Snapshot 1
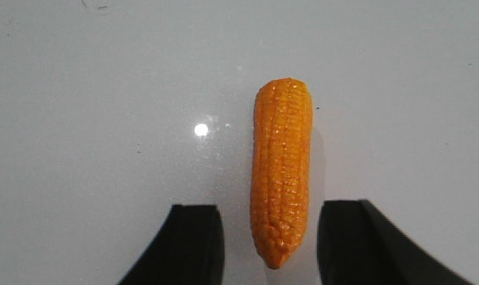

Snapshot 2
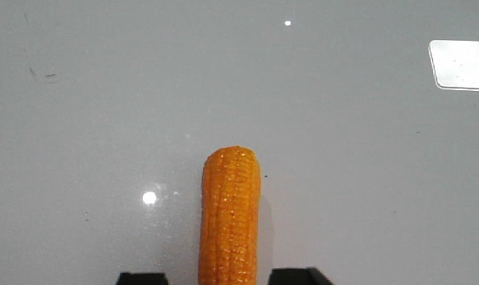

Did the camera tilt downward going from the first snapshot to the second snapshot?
no
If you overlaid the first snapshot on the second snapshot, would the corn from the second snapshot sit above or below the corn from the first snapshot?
below
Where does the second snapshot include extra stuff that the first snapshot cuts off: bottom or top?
top
